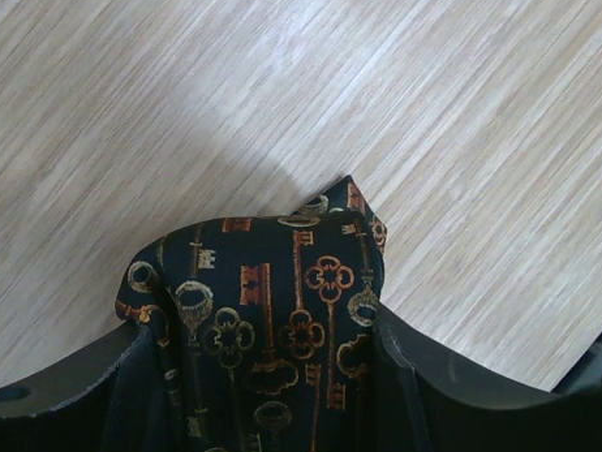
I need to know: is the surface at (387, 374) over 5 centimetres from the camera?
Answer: yes
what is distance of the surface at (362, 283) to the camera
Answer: I'd say 11.6 centimetres.
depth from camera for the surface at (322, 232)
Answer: It's 12.1 centimetres away.
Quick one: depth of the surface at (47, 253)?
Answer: That's 15.2 centimetres.
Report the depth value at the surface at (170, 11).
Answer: Roughly 14.8 centimetres from the viewpoint.
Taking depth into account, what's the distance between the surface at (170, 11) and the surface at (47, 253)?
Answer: I get 8.1 centimetres.
